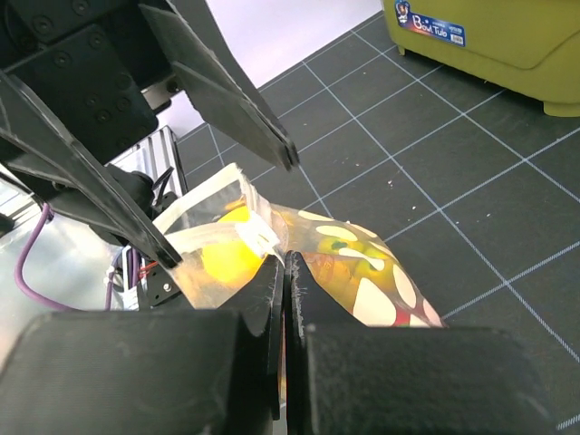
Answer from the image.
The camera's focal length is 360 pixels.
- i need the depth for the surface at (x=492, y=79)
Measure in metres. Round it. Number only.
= 0.43
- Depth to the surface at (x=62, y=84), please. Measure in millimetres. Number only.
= 138
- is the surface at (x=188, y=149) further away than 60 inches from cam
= No.
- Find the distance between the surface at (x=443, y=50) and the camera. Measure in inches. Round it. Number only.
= 18
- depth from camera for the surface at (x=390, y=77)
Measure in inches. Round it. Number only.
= 22
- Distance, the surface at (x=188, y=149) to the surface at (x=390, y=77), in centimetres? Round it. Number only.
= 38
